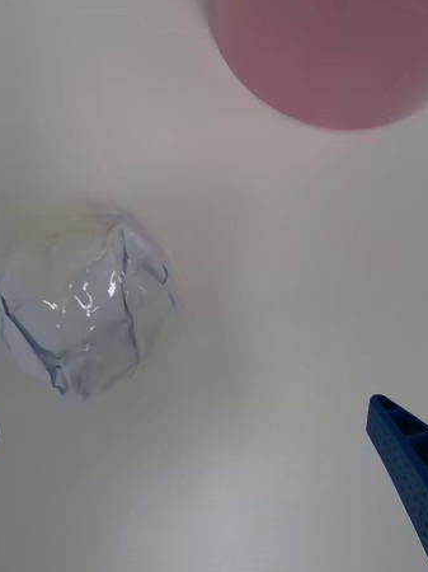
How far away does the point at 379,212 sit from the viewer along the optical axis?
0.910 ft

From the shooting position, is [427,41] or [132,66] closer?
[427,41]

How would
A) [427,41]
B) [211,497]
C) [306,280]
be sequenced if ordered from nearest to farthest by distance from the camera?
[427,41] → [211,497] → [306,280]

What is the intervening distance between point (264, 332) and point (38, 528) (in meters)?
0.138

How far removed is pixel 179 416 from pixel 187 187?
0.118 m

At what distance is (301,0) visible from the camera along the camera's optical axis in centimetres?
20.2

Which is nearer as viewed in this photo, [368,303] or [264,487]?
[264,487]

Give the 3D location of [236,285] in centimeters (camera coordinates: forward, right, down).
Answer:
(25.7, 1.1, 0.0)

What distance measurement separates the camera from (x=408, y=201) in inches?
11.09

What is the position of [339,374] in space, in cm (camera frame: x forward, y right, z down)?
(25.3, 6.2, 4.4)

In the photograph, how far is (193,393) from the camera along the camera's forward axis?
0.242 meters

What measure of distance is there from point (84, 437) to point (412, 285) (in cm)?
18.4

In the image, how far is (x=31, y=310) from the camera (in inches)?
7.14

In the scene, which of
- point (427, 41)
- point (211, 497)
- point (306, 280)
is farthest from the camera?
point (306, 280)

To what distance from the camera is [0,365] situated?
234 mm

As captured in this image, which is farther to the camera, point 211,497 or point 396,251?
point 396,251

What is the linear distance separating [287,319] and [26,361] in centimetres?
12.9

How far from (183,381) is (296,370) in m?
0.056

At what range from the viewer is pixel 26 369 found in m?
0.189

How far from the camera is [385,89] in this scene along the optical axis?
24.6cm

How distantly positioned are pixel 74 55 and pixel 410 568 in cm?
31.4

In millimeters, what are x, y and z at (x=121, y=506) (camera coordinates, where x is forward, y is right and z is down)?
(228, -42, 101)

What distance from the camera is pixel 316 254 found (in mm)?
266
